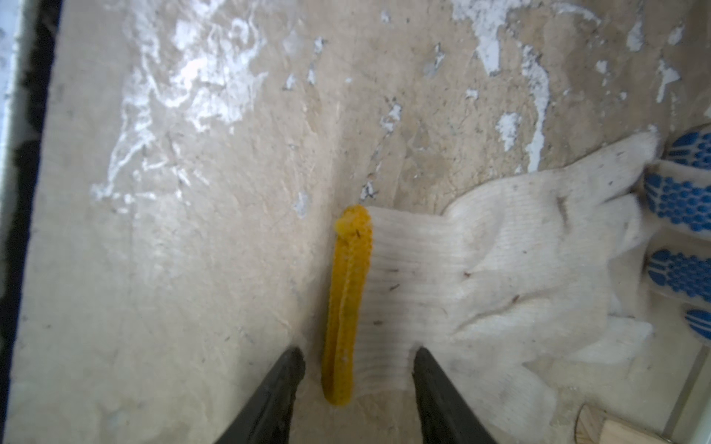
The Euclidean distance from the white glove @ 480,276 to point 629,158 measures 10.9 centimetres.
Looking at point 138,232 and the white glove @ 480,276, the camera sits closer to point 138,232.
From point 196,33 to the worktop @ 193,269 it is 6.8 centimetres.
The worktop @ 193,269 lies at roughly 8.3 centimetres from the camera.
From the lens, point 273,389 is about 7.3 centimetres away.
